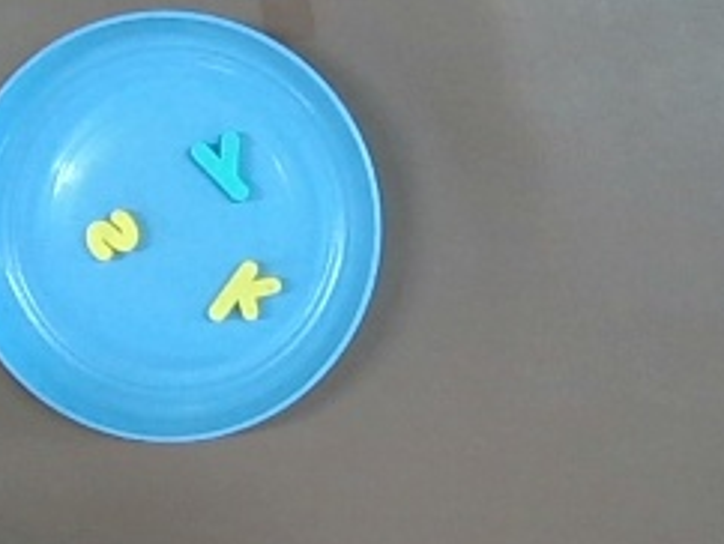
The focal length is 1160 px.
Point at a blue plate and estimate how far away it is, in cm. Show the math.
Location: (91, 133)
Edges: (167, 13), (167, 440)
Apparent span = 440 - 13 = 427 px
True span ≈ 19.8 cm
Depth = focal length · true span / apparent span = 1160 · 19.8 / 427 = 53.8 cm
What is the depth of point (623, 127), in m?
0.543
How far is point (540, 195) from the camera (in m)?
0.547
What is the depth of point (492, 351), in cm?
55.3
